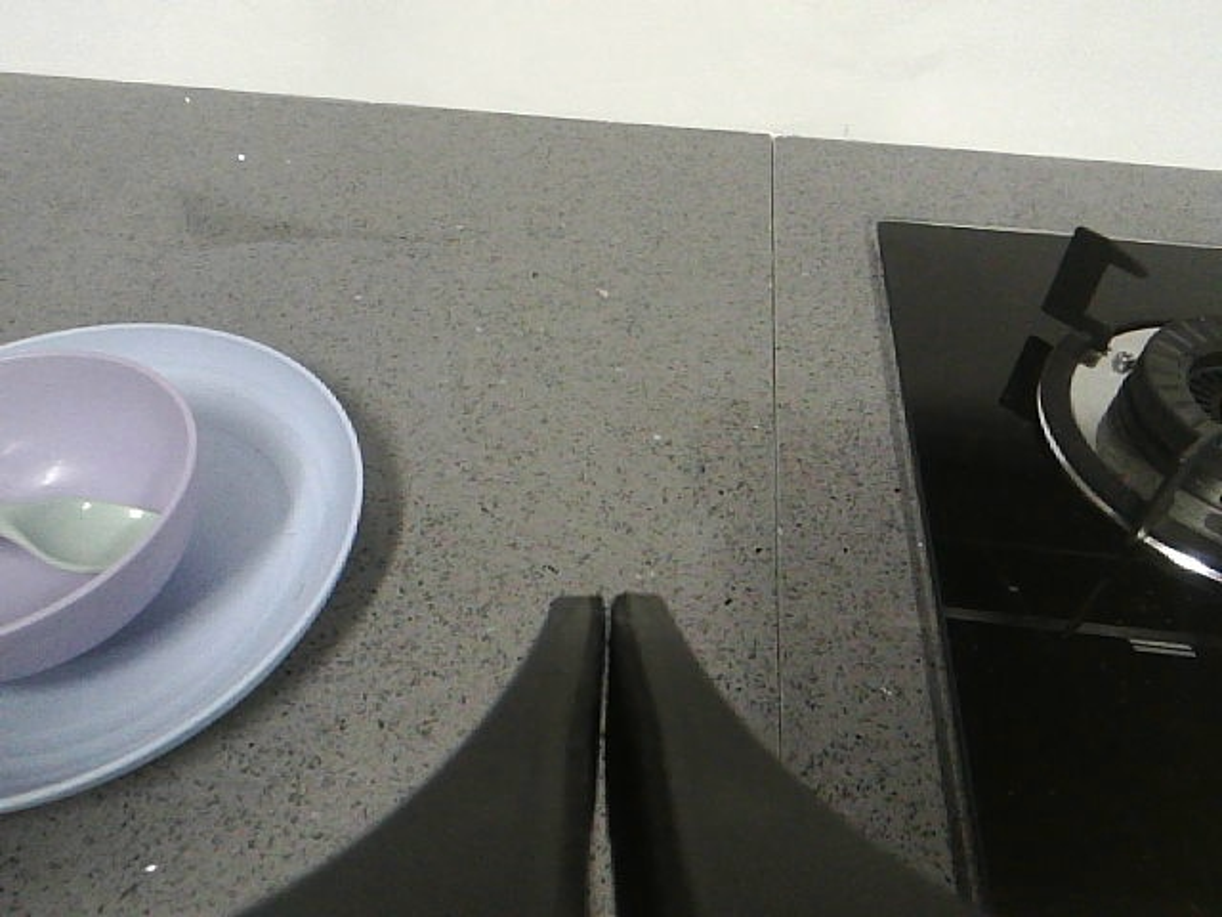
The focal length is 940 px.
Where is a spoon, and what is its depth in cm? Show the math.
Location: (69, 533)
Edges: (72, 572), (81, 499)
Size in pixels = √((81 - 72)² + (572 - 499)²) = 74 px
True size ≈ 2.7 cm
Depth = focal length × true size / size in pixels = 940 × 2.7 / 74 = 34.3 cm
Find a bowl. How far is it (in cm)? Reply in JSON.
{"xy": [96, 428], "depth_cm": 38.7}
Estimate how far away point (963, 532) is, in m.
0.393
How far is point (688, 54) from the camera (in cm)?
62.3
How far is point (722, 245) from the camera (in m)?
0.550
